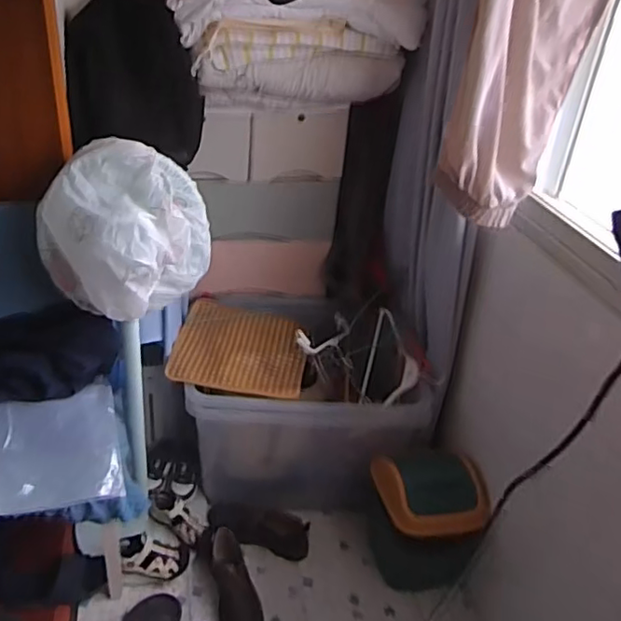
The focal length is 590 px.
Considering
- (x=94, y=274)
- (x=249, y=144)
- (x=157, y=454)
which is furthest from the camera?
(x=157, y=454)

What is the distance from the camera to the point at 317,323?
6.785ft

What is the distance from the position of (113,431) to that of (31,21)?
1.020m

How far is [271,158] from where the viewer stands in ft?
6.010

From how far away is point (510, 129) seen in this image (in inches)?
25.27

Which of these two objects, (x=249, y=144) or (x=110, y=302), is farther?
(x=249, y=144)

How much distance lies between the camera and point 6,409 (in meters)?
1.395

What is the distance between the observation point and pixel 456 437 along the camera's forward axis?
5.843 feet

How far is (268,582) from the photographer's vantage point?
1.788 meters

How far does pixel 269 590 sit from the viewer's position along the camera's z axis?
5.821 feet

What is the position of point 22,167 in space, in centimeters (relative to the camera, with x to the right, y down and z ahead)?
(-73.7, -36.6, 138.7)

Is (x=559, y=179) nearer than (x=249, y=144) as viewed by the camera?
Yes

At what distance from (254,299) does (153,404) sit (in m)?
0.510

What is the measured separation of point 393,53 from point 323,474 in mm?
1252

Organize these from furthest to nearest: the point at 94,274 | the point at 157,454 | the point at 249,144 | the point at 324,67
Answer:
the point at 157,454
the point at 249,144
the point at 324,67
the point at 94,274

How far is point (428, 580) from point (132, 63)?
161.3 centimetres

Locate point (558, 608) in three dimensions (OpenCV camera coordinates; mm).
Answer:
(531, 647, 1524)

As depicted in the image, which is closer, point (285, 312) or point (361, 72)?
point (361, 72)

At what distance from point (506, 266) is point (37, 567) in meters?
1.470

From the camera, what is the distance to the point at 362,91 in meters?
1.681

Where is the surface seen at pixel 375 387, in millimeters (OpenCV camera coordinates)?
(182, 222, 1896)

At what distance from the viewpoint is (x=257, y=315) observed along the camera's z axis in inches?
75.19

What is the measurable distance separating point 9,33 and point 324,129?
0.942 metres
